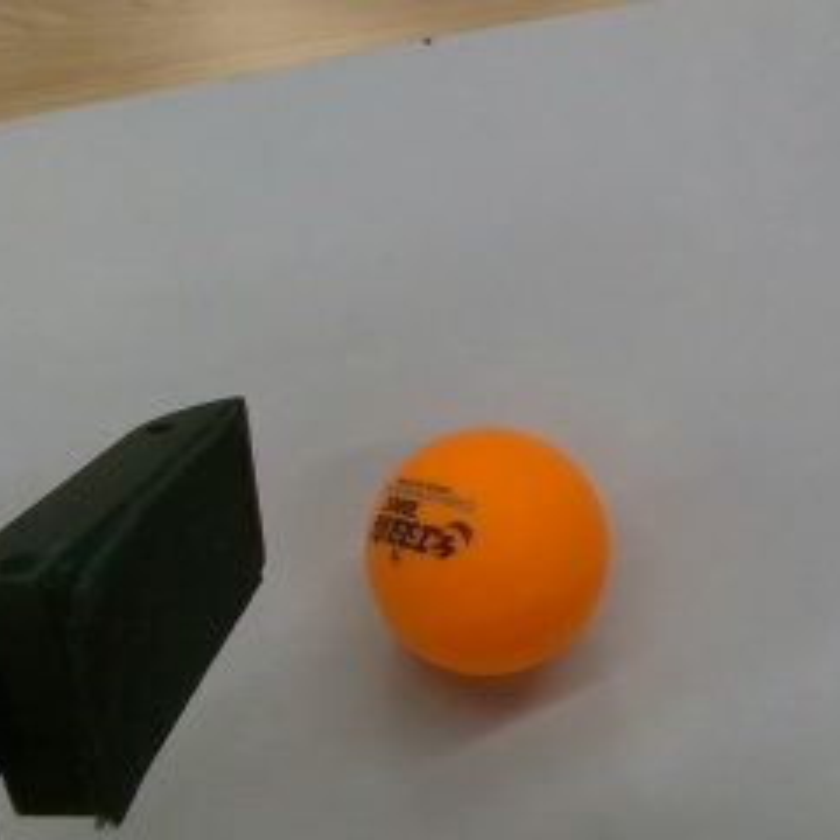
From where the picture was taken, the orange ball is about 4.3 inches away.
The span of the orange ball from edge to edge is 1.5 inches.
